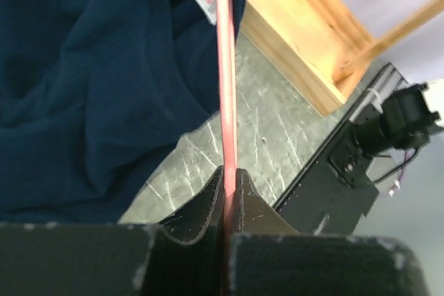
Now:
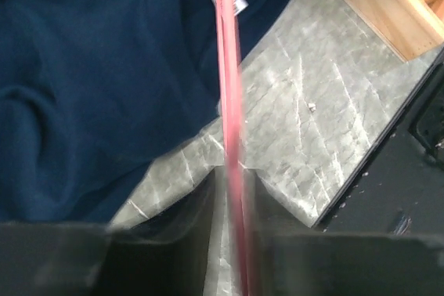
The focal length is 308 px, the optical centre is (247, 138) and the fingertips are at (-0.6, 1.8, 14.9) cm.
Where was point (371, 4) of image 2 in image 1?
[300, 80]
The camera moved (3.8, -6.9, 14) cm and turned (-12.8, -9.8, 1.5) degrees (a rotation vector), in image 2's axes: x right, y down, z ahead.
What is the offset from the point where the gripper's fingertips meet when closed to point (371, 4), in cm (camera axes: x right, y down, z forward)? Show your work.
Match in image 1: (300, 80)
Lens distortion: small, but the parallax is too slight for a reliable depth
Estimated depth ≈ 31.9 cm
Right of the camera ≈ 13.1 cm
Down from the camera ≈ -14.1 cm
Offset = (right, down, depth) − fingertips = (13.1, -14.1, 31.9) − (-0.6, 1.8, 14.9) = (13.7, -15.9, 17.0) cm
Between the fingers? no
